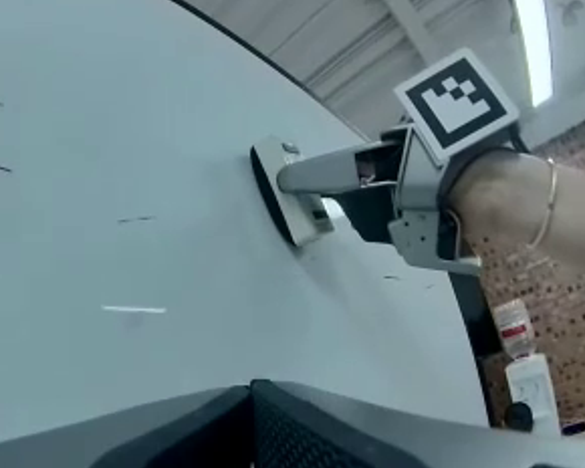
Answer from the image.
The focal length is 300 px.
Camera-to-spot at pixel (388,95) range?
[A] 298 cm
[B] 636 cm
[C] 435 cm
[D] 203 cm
D

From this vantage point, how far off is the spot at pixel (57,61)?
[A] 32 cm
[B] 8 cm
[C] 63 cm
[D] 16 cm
D

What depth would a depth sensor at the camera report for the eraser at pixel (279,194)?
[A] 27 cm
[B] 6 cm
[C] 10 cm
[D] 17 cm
A

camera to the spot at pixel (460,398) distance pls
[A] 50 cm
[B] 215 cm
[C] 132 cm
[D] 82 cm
A

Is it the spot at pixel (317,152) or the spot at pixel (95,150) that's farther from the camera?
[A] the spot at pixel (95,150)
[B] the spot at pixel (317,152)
B

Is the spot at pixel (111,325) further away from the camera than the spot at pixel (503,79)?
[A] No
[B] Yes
A

